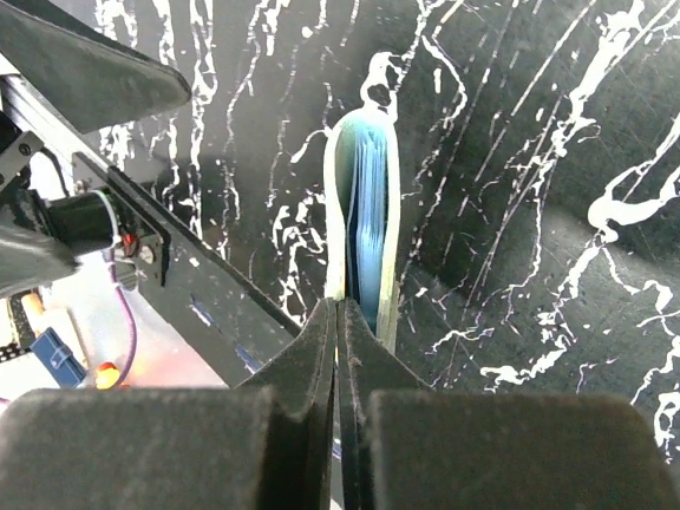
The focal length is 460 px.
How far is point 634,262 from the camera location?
0.617 feet

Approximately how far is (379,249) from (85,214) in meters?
0.42

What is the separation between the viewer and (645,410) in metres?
0.20

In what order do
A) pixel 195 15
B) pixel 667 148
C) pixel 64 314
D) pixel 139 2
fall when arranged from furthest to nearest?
pixel 64 314
pixel 139 2
pixel 195 15
pixel 667 148

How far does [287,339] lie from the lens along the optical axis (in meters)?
0.38

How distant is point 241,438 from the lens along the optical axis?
0.03 meters

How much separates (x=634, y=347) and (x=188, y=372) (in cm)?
44.0

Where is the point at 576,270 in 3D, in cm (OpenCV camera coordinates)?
(10.5, 0.7, 20.4)

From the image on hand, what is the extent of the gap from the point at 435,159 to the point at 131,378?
1.879ft

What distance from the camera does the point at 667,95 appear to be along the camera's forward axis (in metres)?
0.17

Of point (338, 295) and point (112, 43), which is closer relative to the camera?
point (338, 295)

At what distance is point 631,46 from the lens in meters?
0.17

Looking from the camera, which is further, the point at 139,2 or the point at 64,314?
the point at 64,314

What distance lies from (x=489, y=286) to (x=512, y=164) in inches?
2.48

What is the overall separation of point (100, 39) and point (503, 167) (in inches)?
7.10

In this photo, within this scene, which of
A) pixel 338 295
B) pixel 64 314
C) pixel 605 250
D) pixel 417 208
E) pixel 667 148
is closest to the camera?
pixel 338 295

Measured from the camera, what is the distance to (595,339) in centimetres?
20.8

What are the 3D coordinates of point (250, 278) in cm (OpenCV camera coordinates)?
(-7.2, 1.8, 37.5)

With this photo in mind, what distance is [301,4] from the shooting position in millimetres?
261

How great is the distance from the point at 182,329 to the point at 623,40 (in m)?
0.45

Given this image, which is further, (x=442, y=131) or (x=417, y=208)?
(x=417, y=208)

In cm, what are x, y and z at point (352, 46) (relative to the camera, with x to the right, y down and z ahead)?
(0.7, -11.3, 24.8)

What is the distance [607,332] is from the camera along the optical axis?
20.4 centimetres
